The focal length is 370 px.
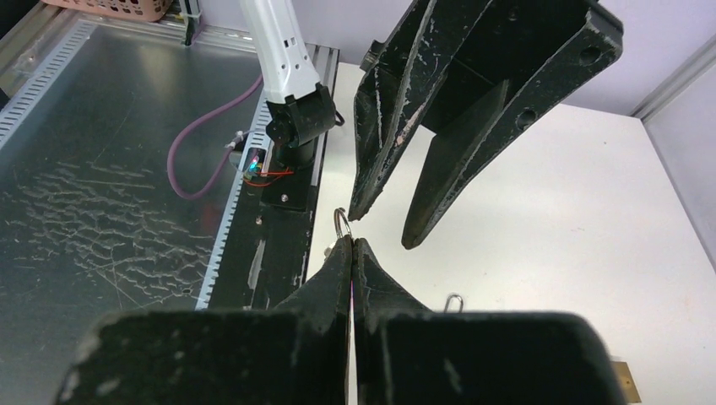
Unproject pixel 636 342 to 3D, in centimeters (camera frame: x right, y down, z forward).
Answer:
(41.5, 20.7, 53.6)

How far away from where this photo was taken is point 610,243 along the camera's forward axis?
62.7 cm

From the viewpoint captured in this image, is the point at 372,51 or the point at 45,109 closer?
the point at 372,51

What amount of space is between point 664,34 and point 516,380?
0.953 meters

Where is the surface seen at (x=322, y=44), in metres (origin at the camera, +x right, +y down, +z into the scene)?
(-0.071, -0.342, 0.781)

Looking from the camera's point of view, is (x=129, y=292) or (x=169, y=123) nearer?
(x=129, y=292)

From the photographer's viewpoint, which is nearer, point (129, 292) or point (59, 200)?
point (129, 292)

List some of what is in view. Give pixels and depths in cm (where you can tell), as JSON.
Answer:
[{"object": "shackle", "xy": [452, 299], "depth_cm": 52.6}, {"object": "key ring", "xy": [338, 220]}, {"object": "padlock", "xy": [623, 375]}]

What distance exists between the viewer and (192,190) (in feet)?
1.791

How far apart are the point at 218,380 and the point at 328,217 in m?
0.534

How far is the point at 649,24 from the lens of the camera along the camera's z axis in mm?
687

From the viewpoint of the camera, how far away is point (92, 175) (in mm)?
532

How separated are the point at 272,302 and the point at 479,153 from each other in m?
0.387

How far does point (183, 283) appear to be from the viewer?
1.548ft

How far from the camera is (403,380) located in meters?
0.031

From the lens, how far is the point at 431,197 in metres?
0.177

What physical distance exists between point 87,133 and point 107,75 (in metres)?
0.138

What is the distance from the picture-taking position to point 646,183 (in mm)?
721
